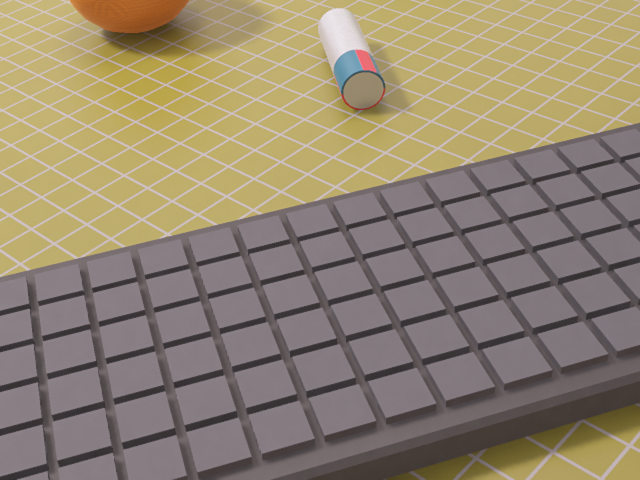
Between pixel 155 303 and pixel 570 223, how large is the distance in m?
0.151

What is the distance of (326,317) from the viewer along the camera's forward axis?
33.1 centimetres

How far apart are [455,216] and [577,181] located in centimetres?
5.1

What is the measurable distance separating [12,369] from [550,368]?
17.1cm

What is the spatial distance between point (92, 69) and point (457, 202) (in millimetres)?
239

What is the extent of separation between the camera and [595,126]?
17.43 inches

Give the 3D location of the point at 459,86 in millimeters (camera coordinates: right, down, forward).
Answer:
(67, -74, 481)

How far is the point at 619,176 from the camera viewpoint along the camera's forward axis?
0.382 meters

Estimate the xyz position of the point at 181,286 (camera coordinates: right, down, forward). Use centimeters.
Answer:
(-4.9, 1.6, 35.0)

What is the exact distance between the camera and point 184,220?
1.346ft

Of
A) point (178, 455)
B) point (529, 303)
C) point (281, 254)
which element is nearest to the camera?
point (178, 455)

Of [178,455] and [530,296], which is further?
[530,296]

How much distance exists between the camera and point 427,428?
293mm

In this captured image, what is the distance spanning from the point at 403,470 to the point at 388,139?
19.0 cm

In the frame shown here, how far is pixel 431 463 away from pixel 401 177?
0.157 metres

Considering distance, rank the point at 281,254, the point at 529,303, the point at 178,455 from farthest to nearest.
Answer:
the point at 281,254 → the point at 529,303 → the point at 178,455

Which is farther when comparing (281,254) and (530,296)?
(281,254)

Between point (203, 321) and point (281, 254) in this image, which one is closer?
point (203, 321)

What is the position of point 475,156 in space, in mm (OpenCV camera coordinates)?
(67, -36, 431)

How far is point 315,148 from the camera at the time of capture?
0.446 metres

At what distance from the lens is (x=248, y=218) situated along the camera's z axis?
38.4cm

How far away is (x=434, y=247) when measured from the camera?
356 millimetres

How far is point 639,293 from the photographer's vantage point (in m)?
0.328
